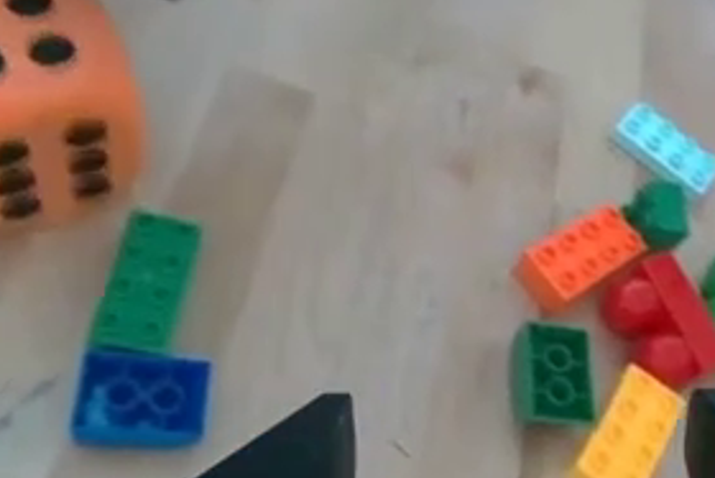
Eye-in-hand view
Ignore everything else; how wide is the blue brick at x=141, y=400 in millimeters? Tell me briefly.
49 millimetres

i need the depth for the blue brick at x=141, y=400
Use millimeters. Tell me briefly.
Roughly 320 millimetres from the viewpoint.

